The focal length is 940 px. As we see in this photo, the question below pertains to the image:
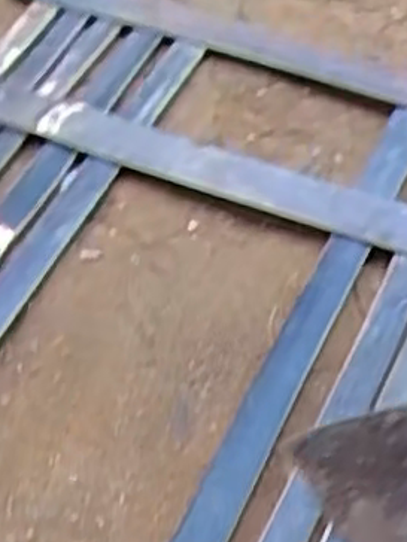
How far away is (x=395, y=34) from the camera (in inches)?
36.52

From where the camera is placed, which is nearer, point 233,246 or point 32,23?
point 233,246

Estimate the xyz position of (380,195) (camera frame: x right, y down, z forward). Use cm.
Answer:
(14.0, -5.8, 75.6)

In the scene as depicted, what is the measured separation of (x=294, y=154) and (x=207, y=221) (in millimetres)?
111

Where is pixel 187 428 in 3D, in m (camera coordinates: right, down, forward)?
(-0.012, 0.110, 0.652)

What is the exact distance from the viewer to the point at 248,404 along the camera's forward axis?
647 mm

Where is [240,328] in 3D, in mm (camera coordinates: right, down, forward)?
(28, 43, 701)

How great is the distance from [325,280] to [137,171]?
0.18 meters

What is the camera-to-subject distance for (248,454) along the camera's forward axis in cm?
61.9

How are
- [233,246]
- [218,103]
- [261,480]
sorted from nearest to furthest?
[261,480], [233,246], [218,103]

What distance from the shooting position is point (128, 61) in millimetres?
886

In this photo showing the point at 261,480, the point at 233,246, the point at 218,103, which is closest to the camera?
the point at 261,480

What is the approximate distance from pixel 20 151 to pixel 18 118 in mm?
28

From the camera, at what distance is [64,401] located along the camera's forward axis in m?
0.67

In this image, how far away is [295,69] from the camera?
86.3 cm

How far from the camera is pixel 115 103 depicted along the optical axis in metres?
0.85

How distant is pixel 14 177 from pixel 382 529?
1.590 ft

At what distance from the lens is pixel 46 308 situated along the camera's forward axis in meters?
0.72

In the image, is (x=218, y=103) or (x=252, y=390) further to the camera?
(x=218, y=103)

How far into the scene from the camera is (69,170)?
0.80 metres

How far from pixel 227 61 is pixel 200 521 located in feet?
1.51

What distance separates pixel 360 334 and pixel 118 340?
0.18 meters

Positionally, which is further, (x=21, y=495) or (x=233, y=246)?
(x=233, y=246)
